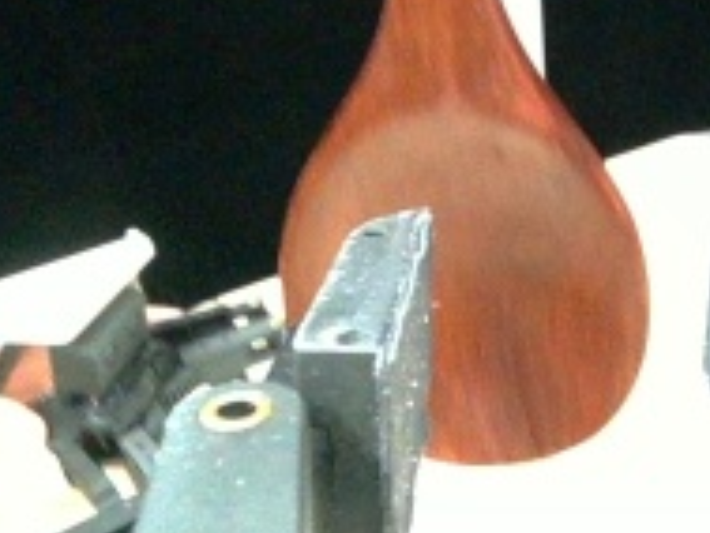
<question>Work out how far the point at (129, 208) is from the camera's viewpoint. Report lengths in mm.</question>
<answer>1201 mm</answer>
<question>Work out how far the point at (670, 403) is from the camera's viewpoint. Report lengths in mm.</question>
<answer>433 mm</answer>
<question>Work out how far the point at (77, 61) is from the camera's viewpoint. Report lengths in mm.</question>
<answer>1069 mm</answer>
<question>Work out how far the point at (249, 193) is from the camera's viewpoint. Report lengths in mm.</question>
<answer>1242 mm</answer>
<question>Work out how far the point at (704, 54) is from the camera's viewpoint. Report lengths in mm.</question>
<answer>1397 mm</answer>
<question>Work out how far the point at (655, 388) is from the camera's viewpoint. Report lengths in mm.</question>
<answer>442 mm</answer>
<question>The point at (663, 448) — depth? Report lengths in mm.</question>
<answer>403 mm</answer>
